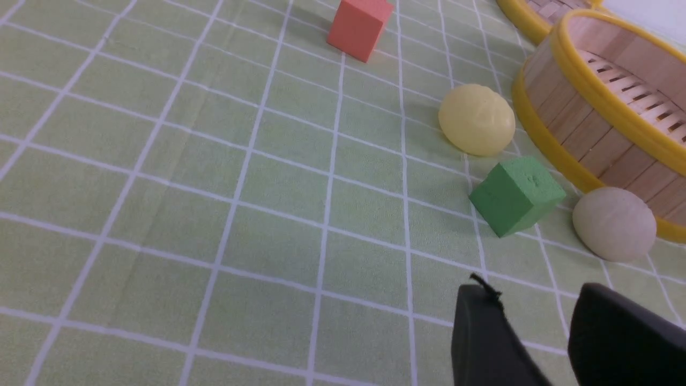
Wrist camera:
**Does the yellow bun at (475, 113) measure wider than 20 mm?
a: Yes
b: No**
a: Yes

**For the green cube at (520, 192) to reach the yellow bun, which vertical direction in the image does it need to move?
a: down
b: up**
b: up

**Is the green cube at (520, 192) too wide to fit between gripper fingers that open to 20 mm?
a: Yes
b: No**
a: Yes

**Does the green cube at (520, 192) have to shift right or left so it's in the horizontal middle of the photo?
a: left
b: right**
a: left

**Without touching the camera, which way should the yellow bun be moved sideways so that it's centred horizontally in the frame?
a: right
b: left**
b: left

